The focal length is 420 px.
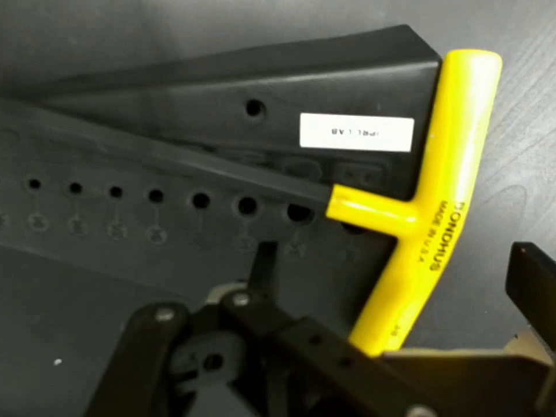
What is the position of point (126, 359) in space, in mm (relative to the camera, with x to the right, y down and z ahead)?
(-32, 32, 94)

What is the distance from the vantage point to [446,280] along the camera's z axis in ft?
0.78

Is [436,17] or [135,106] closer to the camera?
[135,106]

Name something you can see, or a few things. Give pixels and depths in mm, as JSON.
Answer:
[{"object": "low black panel", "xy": [216, 225], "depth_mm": 171}, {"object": "yellow T-handled screwdriver", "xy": [447, 190], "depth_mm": 142}]

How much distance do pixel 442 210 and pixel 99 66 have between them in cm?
14.8

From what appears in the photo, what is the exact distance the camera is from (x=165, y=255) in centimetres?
17.8

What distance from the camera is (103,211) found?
174 millimetres

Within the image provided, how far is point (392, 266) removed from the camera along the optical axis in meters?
0.15

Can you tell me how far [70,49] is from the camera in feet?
0.59

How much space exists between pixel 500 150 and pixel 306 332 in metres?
0.17

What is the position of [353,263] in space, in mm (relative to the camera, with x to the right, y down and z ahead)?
(31, 22, 171)

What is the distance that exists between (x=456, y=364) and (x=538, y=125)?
0.556 feet

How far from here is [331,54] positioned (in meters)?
0.16

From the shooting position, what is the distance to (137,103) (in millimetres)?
159

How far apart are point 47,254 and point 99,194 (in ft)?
0.12

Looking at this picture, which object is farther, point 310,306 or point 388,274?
point 310,306

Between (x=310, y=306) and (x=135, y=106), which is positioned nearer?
(x=135, y=106)

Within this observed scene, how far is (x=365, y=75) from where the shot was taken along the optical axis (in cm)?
14.6
